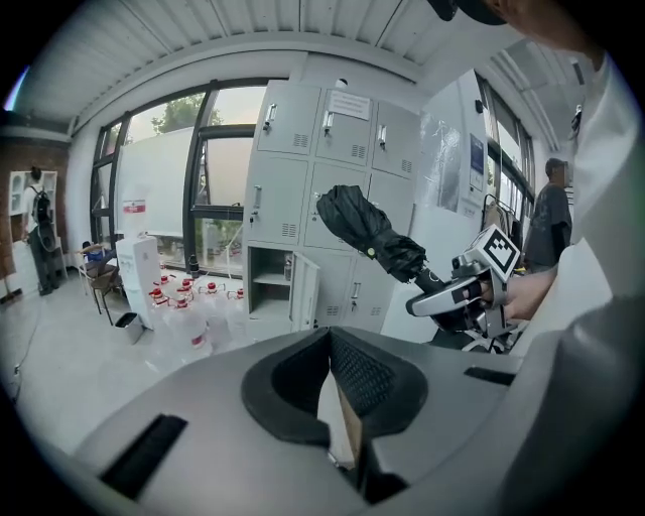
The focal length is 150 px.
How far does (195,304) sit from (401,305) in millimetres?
1470

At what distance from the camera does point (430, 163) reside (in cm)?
76.3

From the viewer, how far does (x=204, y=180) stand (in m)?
1.325

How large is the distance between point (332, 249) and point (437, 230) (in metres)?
0.656

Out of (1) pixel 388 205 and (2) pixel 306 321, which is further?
(1) pixel 388 205

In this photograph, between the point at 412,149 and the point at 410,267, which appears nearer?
the point at 410,267

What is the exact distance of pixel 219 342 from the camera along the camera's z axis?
1039 mm

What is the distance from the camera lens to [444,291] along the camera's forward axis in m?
0.175

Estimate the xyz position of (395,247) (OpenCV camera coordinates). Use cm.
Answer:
(10.7, -1.3, 21.7)

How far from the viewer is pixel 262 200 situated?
2.290 feet

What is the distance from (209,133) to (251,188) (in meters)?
1.311

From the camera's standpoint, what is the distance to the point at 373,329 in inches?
38.59

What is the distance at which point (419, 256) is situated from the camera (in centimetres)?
20.9

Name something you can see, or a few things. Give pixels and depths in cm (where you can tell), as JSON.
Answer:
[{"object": "person", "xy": [550, 218]}, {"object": "umbrella", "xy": [368, 237], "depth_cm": 24.0}]

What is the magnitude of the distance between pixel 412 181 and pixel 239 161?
5.308 feet

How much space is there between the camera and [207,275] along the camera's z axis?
1.430 m

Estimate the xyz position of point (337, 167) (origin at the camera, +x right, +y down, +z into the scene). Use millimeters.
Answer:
(63, -443, 699)
